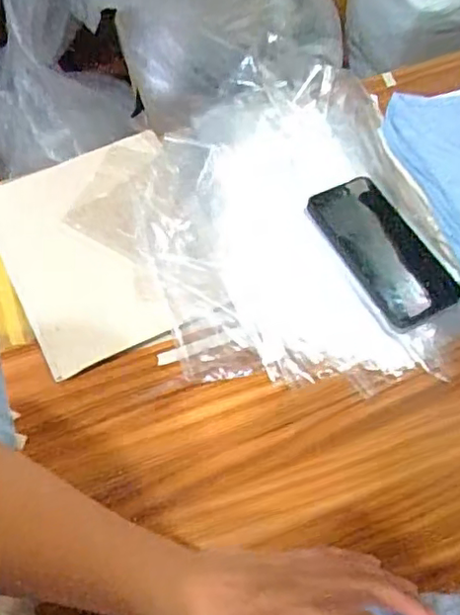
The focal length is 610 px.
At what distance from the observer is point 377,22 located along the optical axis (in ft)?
4.427

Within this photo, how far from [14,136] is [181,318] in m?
1.394

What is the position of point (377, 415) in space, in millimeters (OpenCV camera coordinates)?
(129, 95, 538)

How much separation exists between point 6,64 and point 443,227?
139.8 centimetres

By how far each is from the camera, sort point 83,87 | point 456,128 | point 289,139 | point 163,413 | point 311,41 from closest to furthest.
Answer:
point 163,413 → point 456,128 → point 289,139 → point 311,41 → point 83,87

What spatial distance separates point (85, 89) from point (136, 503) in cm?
138.8

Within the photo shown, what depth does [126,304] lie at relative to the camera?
23.76 inches

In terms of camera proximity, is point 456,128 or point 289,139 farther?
point 289,139

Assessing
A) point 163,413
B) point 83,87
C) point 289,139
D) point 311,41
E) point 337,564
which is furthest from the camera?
point 83,87

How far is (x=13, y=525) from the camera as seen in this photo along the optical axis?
0.377m

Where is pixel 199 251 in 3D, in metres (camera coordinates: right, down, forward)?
(-0.030, -0.055, 0.608)

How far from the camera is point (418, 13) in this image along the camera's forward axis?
1.287 metres

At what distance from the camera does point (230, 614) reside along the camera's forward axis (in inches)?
15.79

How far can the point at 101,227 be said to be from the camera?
0.644 metres

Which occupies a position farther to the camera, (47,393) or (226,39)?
(226,39)

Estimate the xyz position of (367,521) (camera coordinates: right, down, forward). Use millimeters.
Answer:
(110, 171, 492)

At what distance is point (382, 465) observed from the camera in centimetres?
51.5

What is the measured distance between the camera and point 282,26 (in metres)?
1.373

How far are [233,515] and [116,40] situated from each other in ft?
4.289

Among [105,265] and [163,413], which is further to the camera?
[105,265]

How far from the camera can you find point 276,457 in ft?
1.712

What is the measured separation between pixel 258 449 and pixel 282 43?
1117 mm

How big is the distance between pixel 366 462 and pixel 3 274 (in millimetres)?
388
